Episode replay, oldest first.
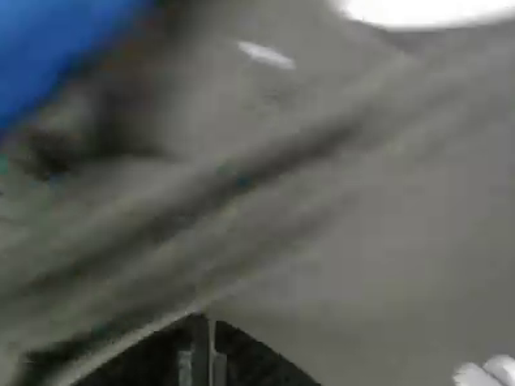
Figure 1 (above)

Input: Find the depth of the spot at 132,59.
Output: approximately 12.2 centimeters
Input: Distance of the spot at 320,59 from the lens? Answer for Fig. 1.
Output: approximately 12.2 centimeters
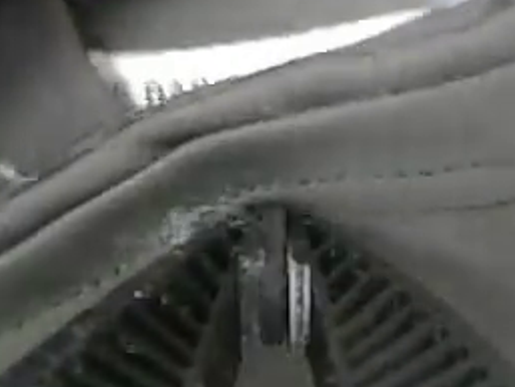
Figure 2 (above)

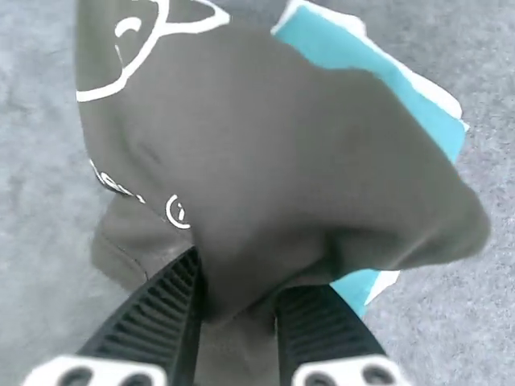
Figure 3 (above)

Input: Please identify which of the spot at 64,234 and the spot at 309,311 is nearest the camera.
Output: the spot at 309,311
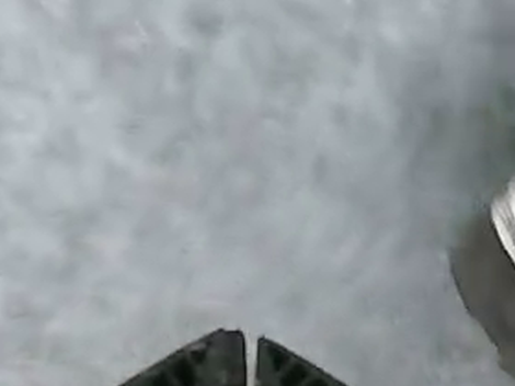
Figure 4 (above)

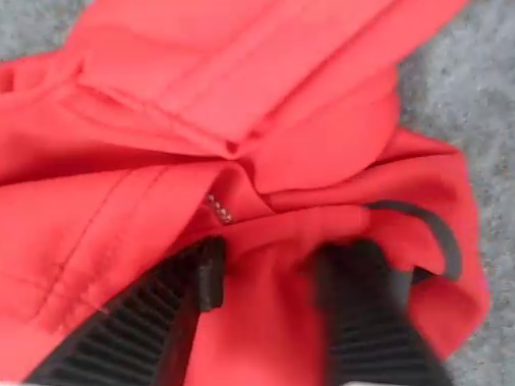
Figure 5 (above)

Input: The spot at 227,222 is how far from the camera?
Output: approximately 13.3 centimeters
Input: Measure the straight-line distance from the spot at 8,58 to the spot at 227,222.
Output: approximately 7.7 centimeters
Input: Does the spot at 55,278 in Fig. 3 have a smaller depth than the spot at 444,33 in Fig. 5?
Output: no
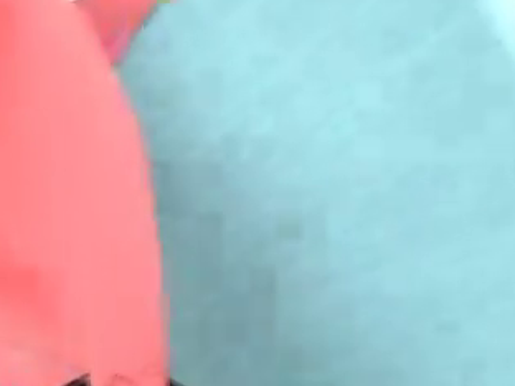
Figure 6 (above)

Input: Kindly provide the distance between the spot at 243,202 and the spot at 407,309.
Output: approximately 10.8 centimeters
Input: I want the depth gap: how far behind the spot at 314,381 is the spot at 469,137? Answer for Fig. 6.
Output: approximately 7.1 centimeters
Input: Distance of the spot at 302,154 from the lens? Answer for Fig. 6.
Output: approximately 38.6 centimeters
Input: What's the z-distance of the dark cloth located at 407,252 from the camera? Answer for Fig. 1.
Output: approximately 13.6 centimeters
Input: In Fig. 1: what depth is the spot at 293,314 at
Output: approximately 14.0 centimeters
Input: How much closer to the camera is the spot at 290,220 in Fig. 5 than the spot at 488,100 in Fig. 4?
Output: 6.7 centimeters
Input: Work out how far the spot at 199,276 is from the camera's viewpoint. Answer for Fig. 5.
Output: approximately 11.9 centimeters
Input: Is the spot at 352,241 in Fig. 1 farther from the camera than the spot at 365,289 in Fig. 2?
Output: yes
